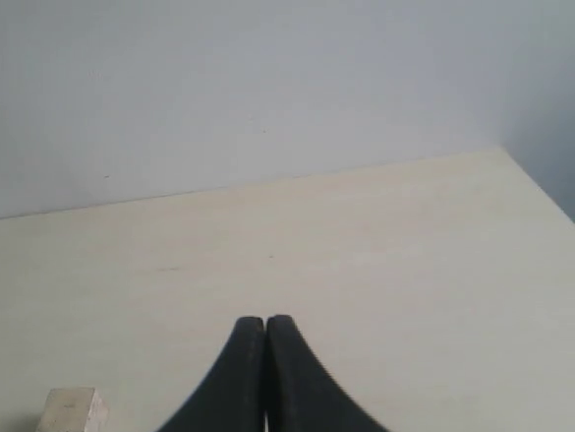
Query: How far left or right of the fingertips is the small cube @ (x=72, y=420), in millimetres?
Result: About 146 millimetres left, I think.
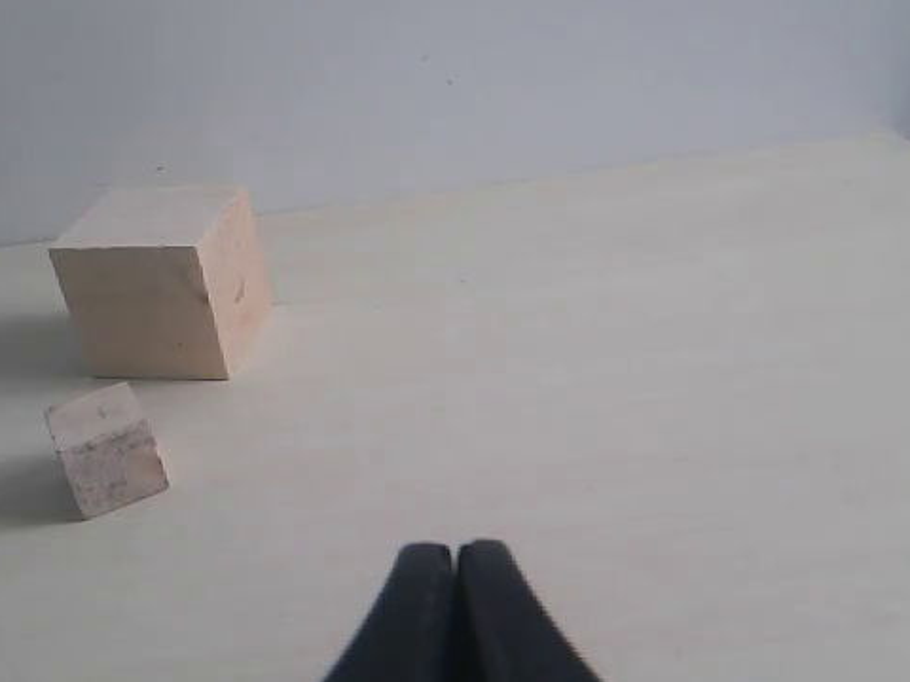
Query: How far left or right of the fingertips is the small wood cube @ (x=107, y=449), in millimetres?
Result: About 138 millimetres left, I think.
